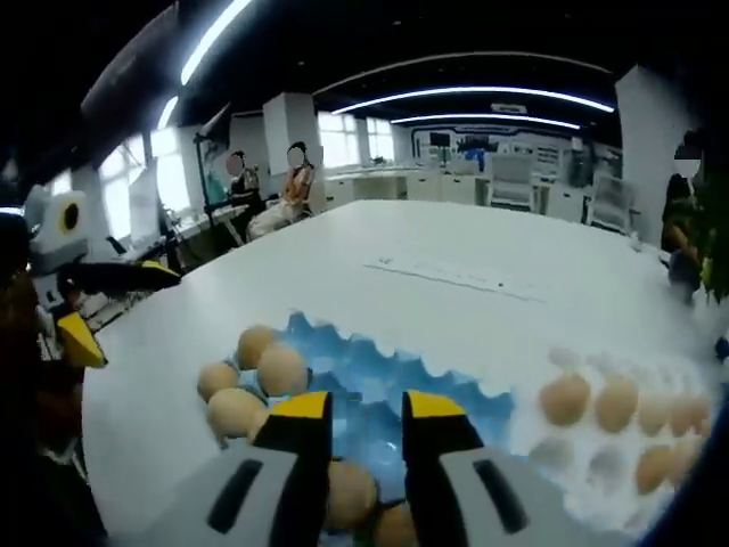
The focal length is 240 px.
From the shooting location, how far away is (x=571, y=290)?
278mm

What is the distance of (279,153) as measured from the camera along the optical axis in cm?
373.8

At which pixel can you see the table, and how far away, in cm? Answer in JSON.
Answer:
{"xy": [376, 245], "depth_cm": 51.8}

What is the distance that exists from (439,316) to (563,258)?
1.136ft

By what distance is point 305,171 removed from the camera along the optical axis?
1984 mm

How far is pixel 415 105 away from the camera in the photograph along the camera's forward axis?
16.941 ft

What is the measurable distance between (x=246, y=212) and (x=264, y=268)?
1989 mm

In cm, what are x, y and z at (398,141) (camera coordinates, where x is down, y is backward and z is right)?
(-413.9, -615.4, 89.3)

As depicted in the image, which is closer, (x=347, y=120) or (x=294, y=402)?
(x=294, y=402)

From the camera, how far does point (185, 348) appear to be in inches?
10.23

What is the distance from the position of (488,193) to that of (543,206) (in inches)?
24.23

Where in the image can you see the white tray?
(592, 462)

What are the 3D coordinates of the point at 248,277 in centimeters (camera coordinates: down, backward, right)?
(-1.0, -44.9, -24.4)

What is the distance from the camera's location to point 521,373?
0.18 metres

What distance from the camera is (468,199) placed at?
2.17 meters

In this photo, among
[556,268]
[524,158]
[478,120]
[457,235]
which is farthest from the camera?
[478,120]

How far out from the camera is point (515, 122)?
4.66 metres

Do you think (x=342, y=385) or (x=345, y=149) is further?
(x=345, y=149)

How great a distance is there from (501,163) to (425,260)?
2.11m
